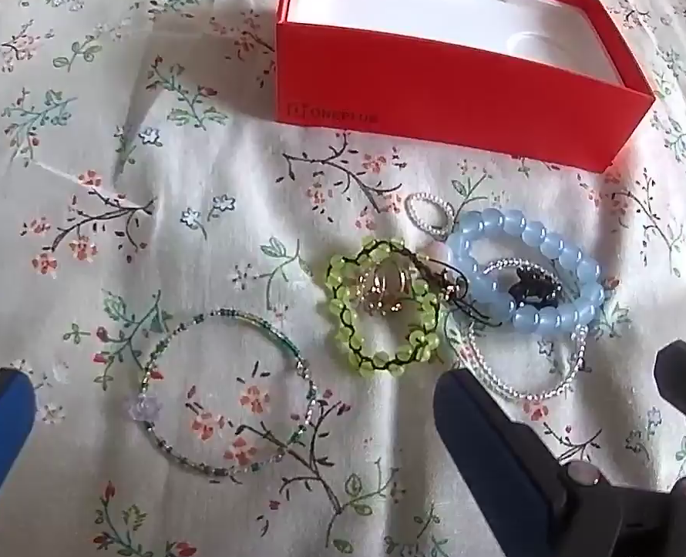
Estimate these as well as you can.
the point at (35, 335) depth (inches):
6.1
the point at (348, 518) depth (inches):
5.8
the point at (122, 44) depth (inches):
8.3
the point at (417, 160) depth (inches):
8.3
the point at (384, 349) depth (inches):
7.0
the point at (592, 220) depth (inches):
8.4
